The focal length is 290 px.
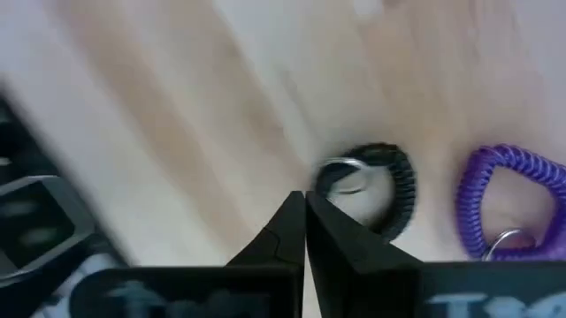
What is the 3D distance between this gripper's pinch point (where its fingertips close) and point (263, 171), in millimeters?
36

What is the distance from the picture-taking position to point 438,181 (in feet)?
0.383

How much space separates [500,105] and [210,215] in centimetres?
13.8

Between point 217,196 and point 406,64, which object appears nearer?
point 406,64

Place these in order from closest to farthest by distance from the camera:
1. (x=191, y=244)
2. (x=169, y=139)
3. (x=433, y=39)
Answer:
1. (x=433, y=39)
2. (x=169, y=139)
3. (x=191, y=244)

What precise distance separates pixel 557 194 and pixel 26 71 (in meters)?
0.254

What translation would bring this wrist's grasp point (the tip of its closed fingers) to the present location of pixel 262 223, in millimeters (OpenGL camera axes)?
(-21, -15, -39)

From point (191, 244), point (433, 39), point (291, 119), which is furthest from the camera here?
point (191, 244)

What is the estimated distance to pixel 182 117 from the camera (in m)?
0.139

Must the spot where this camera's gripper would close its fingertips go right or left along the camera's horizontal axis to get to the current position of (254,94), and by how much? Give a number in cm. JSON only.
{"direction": "left", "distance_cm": 2.2}

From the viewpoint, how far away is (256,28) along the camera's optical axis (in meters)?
0.116

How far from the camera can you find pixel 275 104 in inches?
4.90

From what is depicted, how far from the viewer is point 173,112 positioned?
0.458 feet

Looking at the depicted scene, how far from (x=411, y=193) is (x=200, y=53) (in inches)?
4.26

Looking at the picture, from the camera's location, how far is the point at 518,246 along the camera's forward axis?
0.116 meters

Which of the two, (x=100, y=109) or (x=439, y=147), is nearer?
(x=439, y=147)

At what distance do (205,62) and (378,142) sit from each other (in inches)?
3.23

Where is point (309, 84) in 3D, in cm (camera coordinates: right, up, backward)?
(1.2, 3.0, -11.7)

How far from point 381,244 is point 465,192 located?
67 mm

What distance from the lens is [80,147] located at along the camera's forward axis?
165 mm

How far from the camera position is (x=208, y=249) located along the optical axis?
0.541 ft

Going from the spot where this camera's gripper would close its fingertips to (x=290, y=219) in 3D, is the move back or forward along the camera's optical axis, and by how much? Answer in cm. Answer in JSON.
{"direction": "back", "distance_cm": 2.8}

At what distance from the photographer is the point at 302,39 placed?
11.2cm

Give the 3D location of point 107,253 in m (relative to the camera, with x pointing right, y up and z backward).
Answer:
(-0.114, -0.063, -0.187)

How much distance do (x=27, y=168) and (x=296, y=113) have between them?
0.162m

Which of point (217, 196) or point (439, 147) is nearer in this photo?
point (439, 147)

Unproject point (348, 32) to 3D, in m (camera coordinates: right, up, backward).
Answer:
(0.025, 0.047, -0.107)
